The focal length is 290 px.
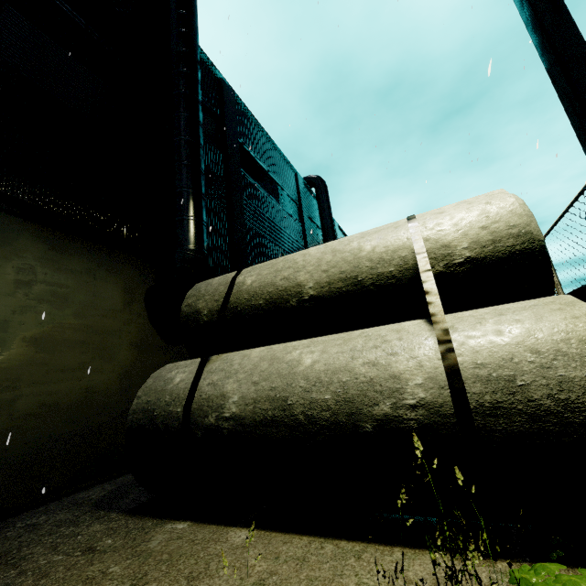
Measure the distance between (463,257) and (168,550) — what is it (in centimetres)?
450

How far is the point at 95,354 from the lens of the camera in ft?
19.9

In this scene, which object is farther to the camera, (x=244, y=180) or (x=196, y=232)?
(x=244, y=180)

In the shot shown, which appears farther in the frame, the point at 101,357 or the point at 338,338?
the point at 101,357

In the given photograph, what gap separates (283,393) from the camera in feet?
10.7

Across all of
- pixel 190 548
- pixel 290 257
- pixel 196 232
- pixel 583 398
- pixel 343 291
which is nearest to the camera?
pixel 583 398

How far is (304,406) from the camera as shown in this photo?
3.09m

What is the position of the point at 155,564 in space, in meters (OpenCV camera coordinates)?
(-1.25, 2.46, 2.66)

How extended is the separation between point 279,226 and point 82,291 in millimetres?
11287

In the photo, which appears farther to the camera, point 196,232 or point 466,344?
point 196,232

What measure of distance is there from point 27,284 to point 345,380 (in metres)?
5.89

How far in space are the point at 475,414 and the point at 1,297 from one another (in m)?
6.94

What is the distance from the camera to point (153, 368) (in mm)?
7188

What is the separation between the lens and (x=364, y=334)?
11.5 feet

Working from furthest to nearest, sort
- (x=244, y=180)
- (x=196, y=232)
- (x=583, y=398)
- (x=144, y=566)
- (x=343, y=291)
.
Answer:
(x=244, y=180)
(x=196, y=232)
(x=343, y=291)
(x=144, y=566)
(x=583, y=398)

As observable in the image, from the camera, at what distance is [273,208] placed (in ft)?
52.3

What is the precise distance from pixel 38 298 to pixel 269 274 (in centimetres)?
433

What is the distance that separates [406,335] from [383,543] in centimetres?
187

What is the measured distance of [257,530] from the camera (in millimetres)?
3033

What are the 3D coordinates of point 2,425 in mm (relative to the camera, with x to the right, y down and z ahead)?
(-4550, 2071, 4586)

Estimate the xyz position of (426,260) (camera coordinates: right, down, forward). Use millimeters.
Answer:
(1625, -397, 3574)

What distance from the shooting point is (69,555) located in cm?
300

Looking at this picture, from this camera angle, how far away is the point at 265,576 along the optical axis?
7.59 feet
